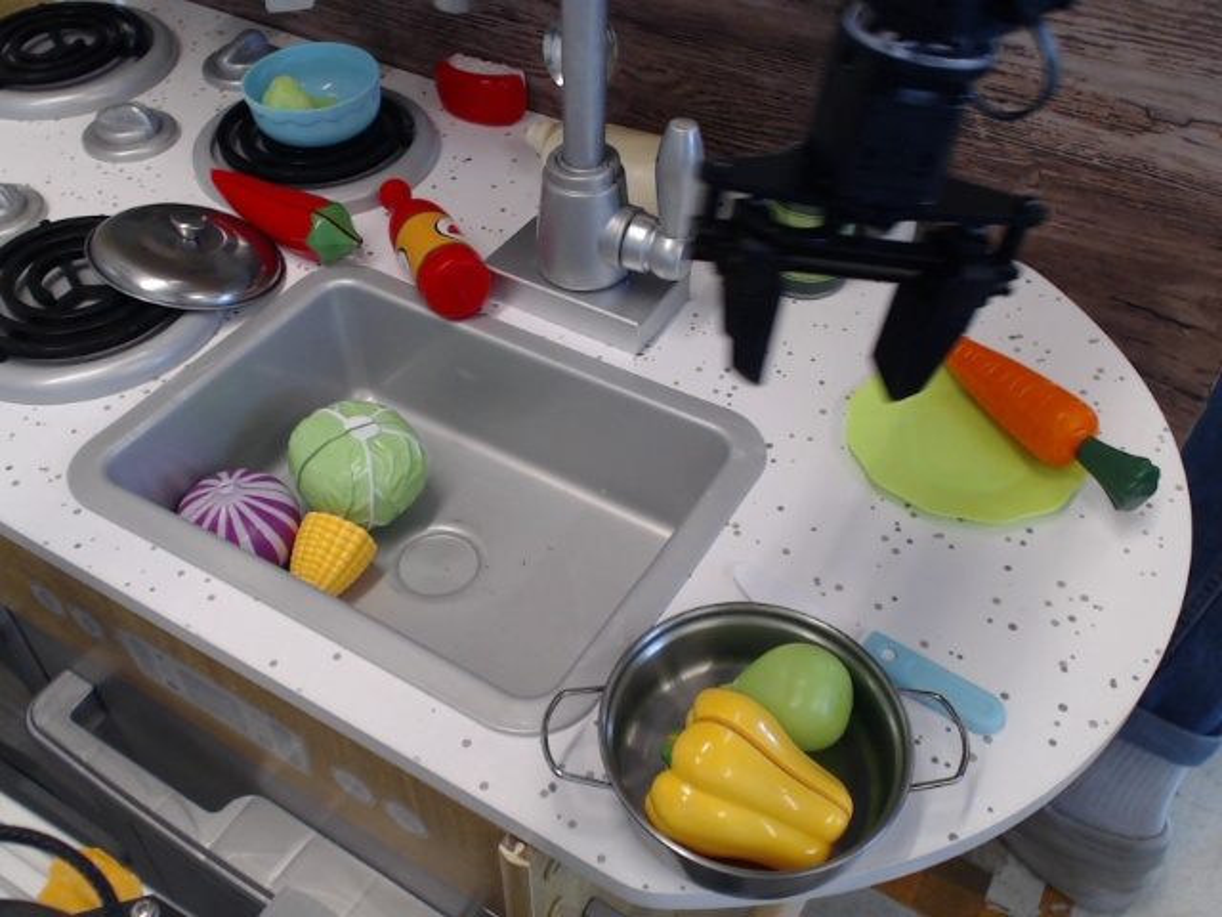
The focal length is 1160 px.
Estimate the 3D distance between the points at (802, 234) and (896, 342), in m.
0.054
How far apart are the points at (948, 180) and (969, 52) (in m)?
0.054
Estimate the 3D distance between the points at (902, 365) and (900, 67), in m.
0.097
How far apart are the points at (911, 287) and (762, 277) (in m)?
0.057
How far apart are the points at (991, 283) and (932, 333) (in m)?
0.023
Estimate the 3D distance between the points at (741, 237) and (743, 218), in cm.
0.6
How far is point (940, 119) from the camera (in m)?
0.310
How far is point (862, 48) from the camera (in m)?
0.313
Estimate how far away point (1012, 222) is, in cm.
33.5
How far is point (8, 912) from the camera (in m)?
0.264
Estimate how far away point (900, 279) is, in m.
0.348
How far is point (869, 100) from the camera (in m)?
0.307
